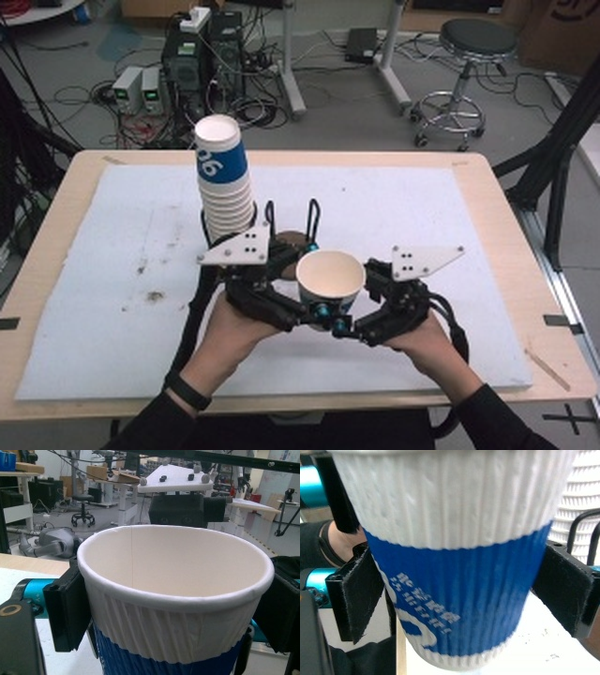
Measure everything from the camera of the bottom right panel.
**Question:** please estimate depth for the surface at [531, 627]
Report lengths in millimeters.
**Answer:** Looks like 260 mm.

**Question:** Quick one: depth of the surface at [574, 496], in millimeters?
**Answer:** That's 222 mm.

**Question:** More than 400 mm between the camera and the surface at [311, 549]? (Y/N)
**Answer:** N.

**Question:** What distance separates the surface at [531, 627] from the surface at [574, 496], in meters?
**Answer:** Just about 0.160 m.

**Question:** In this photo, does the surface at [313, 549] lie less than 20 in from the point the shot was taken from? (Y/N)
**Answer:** Y.

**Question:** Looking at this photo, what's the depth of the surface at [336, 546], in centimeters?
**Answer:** The surface at [336, 546] sits about 22.6 cm away.

